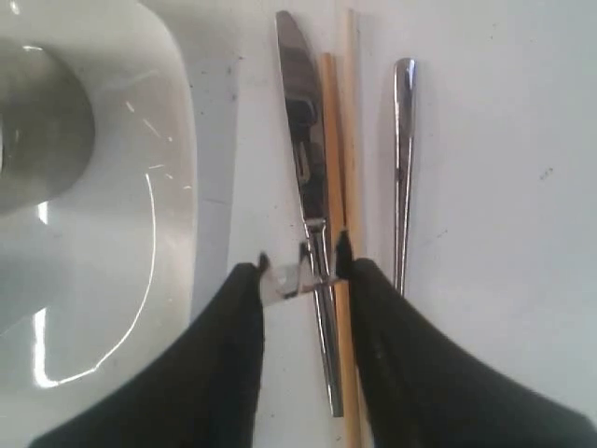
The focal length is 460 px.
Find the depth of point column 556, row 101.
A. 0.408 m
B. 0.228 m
B

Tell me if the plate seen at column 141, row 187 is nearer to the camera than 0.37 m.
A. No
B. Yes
B

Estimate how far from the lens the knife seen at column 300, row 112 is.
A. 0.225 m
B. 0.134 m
A

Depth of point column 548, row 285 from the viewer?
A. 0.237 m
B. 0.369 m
A

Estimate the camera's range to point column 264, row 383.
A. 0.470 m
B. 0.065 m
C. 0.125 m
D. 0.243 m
D

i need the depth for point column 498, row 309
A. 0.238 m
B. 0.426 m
A

